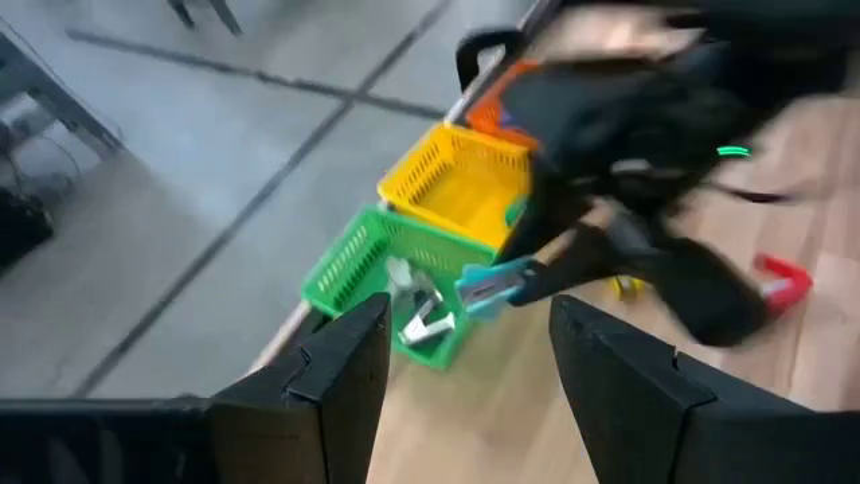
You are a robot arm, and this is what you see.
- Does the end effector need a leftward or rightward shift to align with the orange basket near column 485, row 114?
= right
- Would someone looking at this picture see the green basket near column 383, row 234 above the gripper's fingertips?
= yes
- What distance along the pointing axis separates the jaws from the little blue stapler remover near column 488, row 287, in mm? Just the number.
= 146
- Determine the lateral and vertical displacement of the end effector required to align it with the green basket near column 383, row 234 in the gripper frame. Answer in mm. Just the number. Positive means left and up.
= [62, -86]
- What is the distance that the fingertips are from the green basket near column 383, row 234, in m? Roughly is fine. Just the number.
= 0.34
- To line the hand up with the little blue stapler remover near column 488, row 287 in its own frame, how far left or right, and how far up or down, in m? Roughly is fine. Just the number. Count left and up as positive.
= [-0.02, -0.06]
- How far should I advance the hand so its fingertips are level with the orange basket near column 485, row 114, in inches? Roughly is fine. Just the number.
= 16
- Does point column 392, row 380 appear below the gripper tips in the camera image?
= yes
